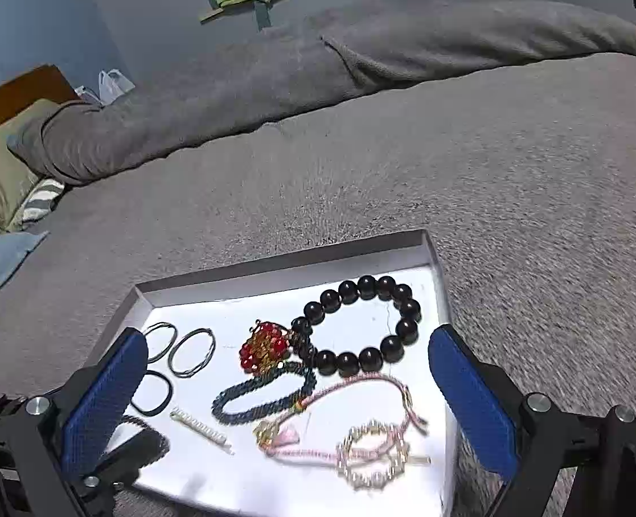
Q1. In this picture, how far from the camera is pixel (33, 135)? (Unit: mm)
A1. Approximately 831 millimetres.

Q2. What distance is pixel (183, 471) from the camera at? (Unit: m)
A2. Approximately 0.192 metres.

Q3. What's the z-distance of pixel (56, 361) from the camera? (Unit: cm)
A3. Approximately 32.2 centimetres.

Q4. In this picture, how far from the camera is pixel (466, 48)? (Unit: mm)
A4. Approximately 523 millimetres.

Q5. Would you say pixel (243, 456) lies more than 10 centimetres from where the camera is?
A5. Yep.

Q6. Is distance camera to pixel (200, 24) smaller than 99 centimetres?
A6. Nope.

